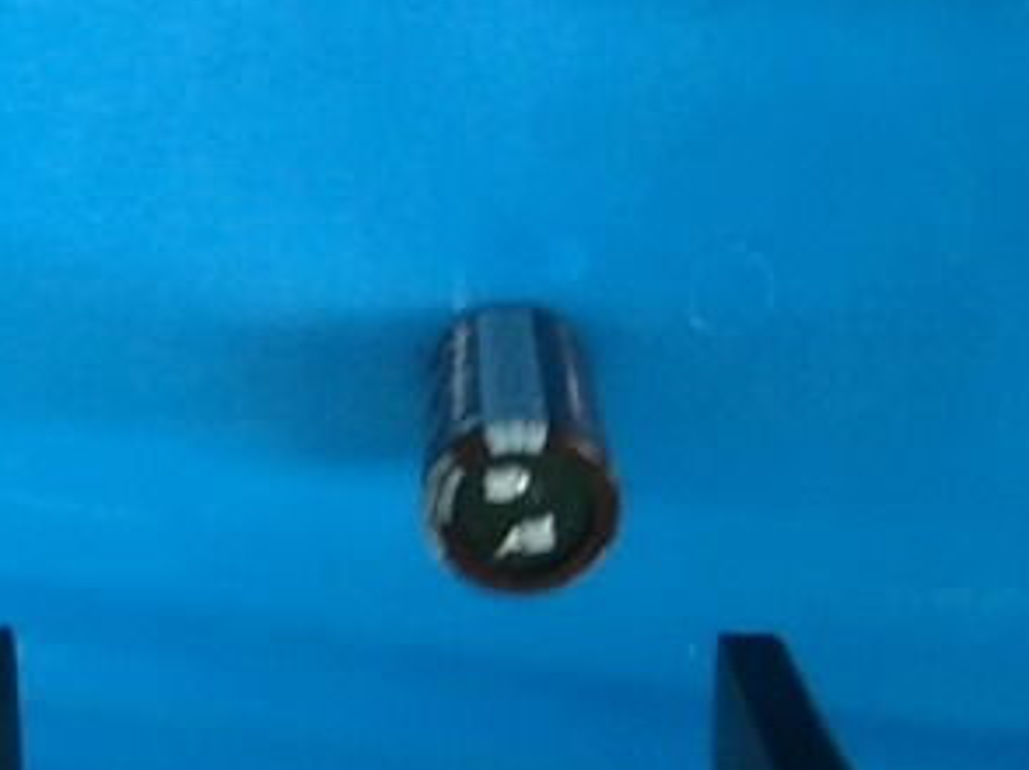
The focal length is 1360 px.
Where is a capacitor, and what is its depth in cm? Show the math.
Location: (519, 449)
Endpoints: (428, 449), (607, 449)
Span in pixels = 607 − 428 = 179 px
True span ≈ 2.7 cm
Distance = focal length × true span ÷ span in pixels = 1360 × 2.7 ÷ 179 = 20.5 cm
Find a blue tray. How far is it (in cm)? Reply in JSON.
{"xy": [19, 57], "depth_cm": 22.7}
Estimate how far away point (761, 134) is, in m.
0.233
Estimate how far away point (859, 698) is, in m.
0.269
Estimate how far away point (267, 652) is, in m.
0.264
